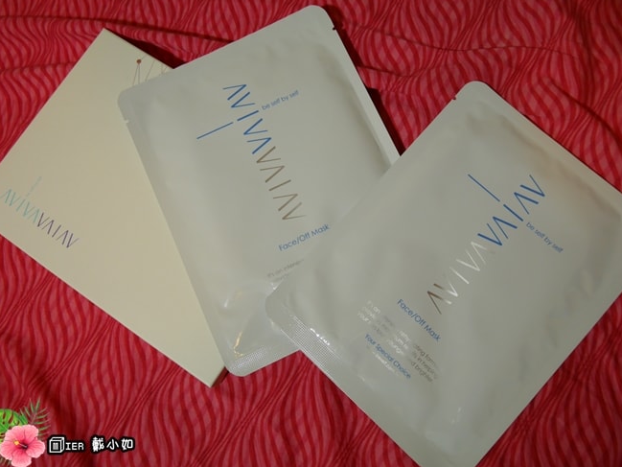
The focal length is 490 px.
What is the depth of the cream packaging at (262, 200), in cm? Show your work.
Opposite edges: (167, 72), (295, 352)
True size ≈ 17.2 cm
Size in pixels = √((295 - 167)² + (352 - 72)²) = 308 px
Depth = focal length × true size / size in pixels = 490 × 17.2 / 308 = 27.4 cm
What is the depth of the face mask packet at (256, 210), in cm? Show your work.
Opposite edges: (166, 73), (294, 352)
True size ≈ 17.2 cm
Size in pixels = √((294 - 166)² + (352 - 73)²) = 307 px
Depth = focal length × true size / size in pixels = 490 × 17.2 / 307 = 27.5 cm
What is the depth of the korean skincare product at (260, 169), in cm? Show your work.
Opposite edges: (166, 73), (295, 351)
True size ≈ 17.2 cm
Size in pixels = √((295 - 166)² + (351 - 73)²) = 306 px
Depth = focal length × true size / size in pixels = 490 × 17.2 / 306 = 27.5 cm
